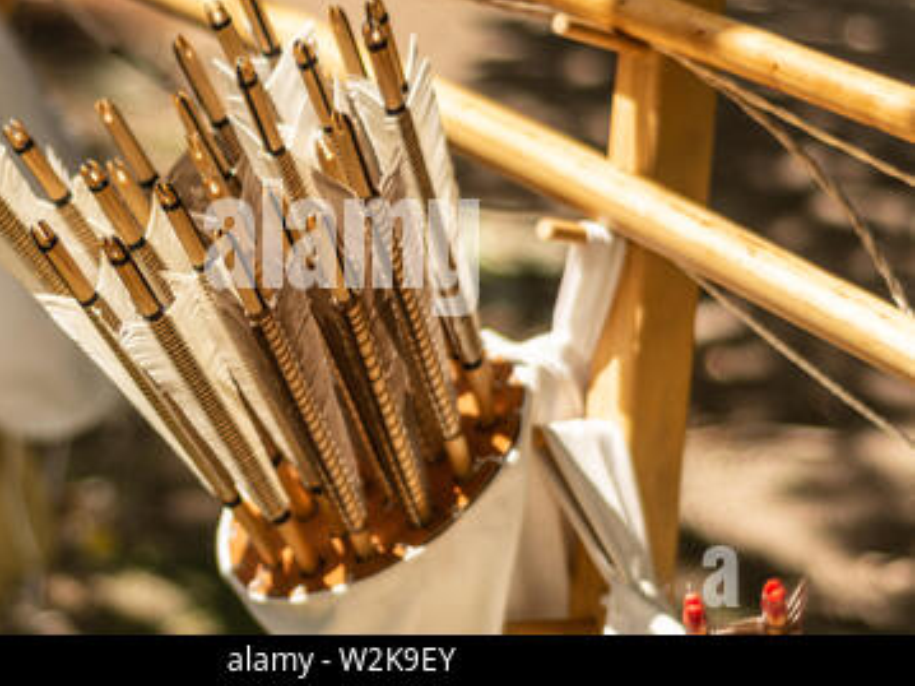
Less than 100 centimetres from the camera: is that where the bundle of arrows at (x=273, y=291) is? True or false? Answer: true
Tell me the distance from the viewpoint to pixel (x=421, y=182). Use cm. Say it as you would aloud. Answer: eighty-four centimetres
I want to know how far pixel (x=531, y=559) is from the camera. Use cm. Say it as you would aloud. Answer: ninety-seven centimetres
What distance separates pixel (x=245, y=394) from the camera? Use cm. Say it as you would aloud. Answer: eighty-four centimetres
Along the viewing direction, how far away is pixel (x=342, y=121)? Use cm. Say it as you would aloud. Answer: eighty centimetres
distance pixel (x=531, y=559) and the bundle of arrows at (x=273, y=291)
Use cm. Say it as you would aloud. Answer: twenty-three centimetres
How far is pixel (x=421, y=182) away from pixel (x=342, y=121)? Use cm. Say it as you would aloud. Answer: five centimetres
